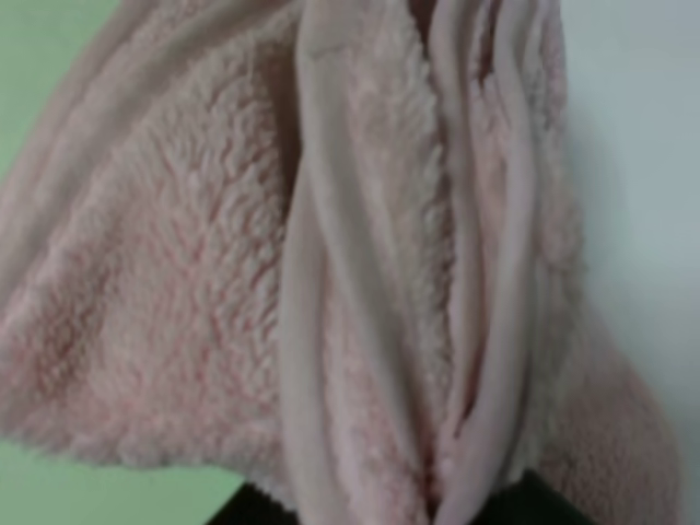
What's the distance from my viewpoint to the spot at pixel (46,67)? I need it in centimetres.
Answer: Roughly 29.0 cm.
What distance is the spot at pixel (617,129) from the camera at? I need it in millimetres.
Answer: It's about 300 mm away.
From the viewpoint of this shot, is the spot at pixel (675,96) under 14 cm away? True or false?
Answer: false
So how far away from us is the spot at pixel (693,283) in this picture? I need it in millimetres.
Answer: The depth is 298 mm.
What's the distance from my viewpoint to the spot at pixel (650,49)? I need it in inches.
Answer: 11.9 in, roughly.
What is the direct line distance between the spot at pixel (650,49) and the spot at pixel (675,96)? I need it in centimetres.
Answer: Straight line: 2.4 cm.
